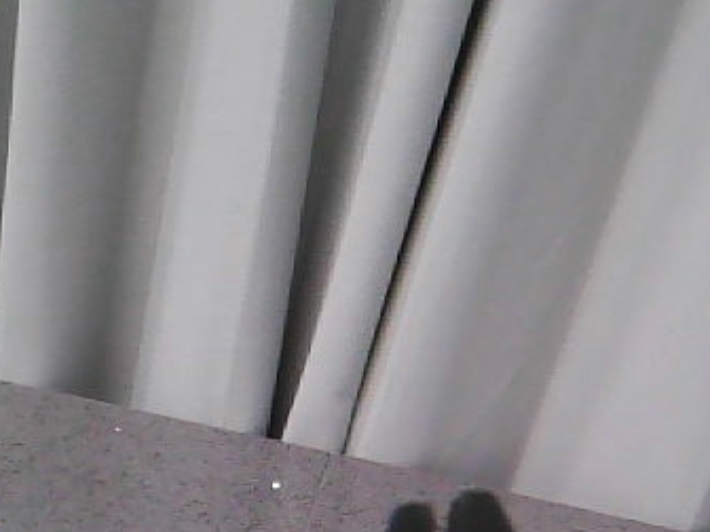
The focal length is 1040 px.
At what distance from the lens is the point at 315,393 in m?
0.67

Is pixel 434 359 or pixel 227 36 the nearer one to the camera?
pixel 227 36

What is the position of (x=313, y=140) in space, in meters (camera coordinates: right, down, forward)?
(-0.024, -0.076, 0.632)

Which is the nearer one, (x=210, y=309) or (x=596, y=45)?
(x=596, y=45)

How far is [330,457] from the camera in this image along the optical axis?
678 mm

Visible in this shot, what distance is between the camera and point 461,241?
62.1cm

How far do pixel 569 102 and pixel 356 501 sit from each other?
27.4 centimetres

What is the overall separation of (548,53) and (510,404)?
0.794 ft

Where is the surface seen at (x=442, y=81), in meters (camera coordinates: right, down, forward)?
(0.050, -0.106, 0.595)

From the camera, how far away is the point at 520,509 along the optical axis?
25.95 inches

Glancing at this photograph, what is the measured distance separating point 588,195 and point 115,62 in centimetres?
29.8

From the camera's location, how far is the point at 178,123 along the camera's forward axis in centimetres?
64.5

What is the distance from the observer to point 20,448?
62.9 cm

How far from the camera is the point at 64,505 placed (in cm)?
58.8

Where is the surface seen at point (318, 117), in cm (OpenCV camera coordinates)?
(-2.2, -9.0, 63.3)

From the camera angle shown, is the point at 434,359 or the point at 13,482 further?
the point at 434,359

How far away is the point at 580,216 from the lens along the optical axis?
2.124 feet

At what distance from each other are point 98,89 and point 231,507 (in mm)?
260

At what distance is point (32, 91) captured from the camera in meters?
0.62

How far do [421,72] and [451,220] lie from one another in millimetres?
89

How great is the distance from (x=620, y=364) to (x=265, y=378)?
23.2 cm
